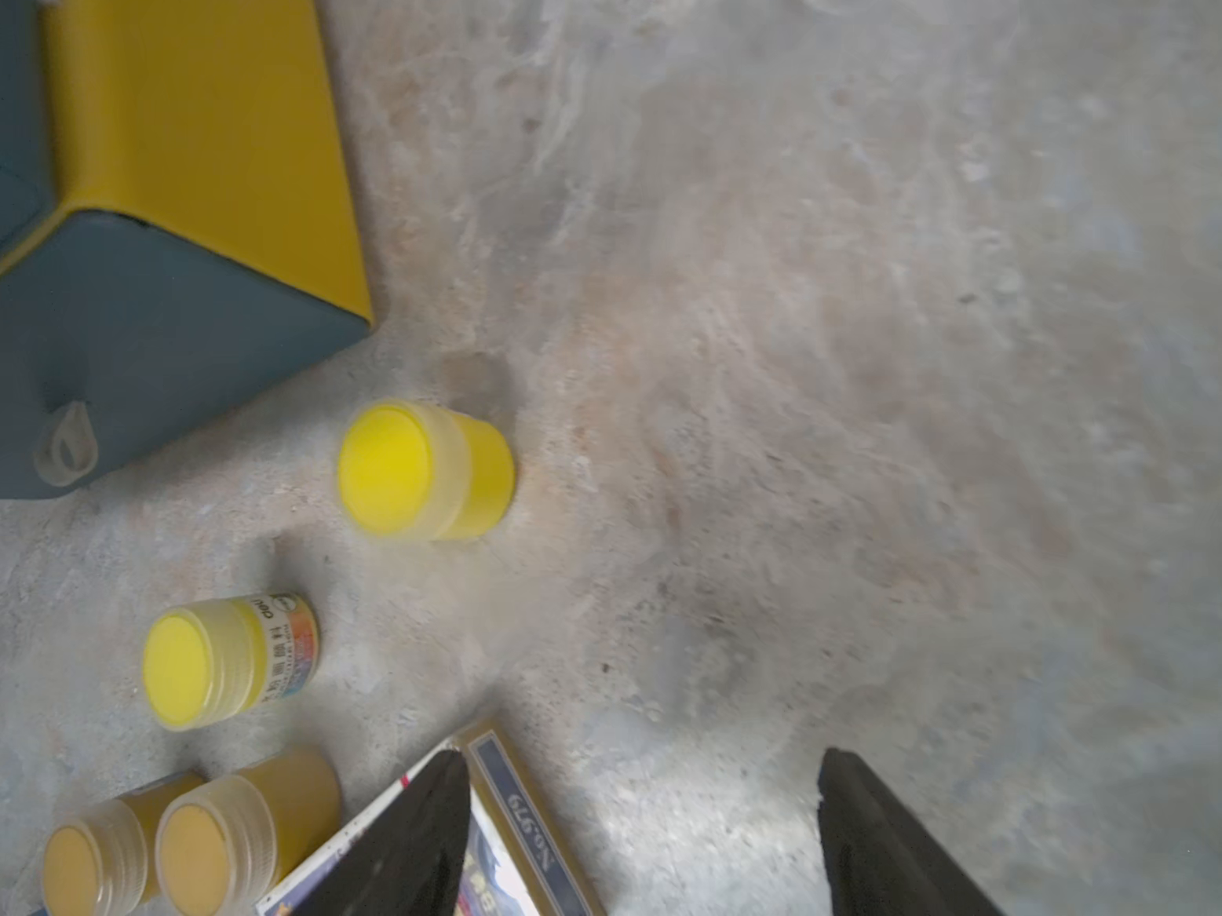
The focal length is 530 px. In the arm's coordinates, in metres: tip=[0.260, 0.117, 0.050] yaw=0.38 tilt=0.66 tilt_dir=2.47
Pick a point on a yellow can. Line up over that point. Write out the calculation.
Yellow can: pixel (427, 462)
Going straight down, the gripper lands at: (705, 700)
Gap right in the image: about -0.058 m
Gap up in the image: about 0.054 m
Image right, in the arm's axes = (cos(yaw), sin(yaw)) = (cos(0.38), sin(0.38)) = (0.929, 0.371)
Image up, in the arm's axes = (-sin(yaw), cos(yaw)) = (-0.371, 0.929)
Move = gap right * image right + gap up * image up = -0.058 * (0.929, 0.371) + 0.054 * (-0.371, 0.929) = (-0.074, 0.029) m
New position = tip + move = (0.260, 0.117) + (-0.074, 0.029) = (0.186, 0.146) m
Length of the move = sqrt((-0.074)^2 + 0.029^2) = 0.079 m
Lined up already (within 0.02 m)? 0.079 >= 0.02, so no
